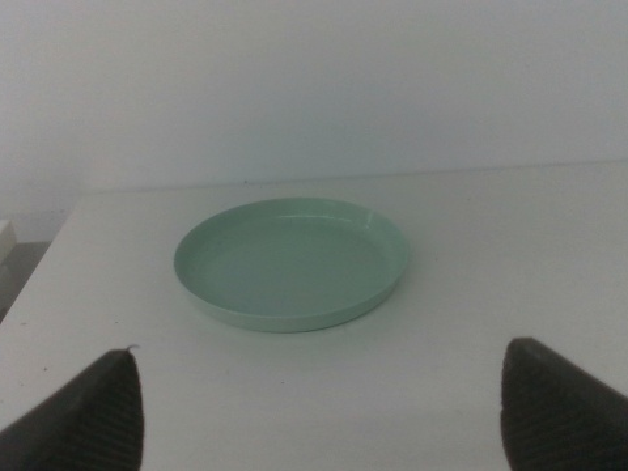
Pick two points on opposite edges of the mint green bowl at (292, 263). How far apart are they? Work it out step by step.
Real size ≈ 17.9 cm
Edge pixels: (174, 265), (406, 265)
Apparent size = 406 − 174 = 232 px
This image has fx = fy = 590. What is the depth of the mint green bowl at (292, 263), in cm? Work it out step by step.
Distance = focal length × real size ÷ apparent size = 590 × 17.9 ÷ 232 = 45.5 cm
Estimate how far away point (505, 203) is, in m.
0.567
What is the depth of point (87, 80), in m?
0.573
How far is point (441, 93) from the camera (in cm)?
59.8
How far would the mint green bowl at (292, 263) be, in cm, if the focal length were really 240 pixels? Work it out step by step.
Distance = focal length × real size ÷ apparent size = 240 × 17.9 ÷ 232 = 18.5 cm
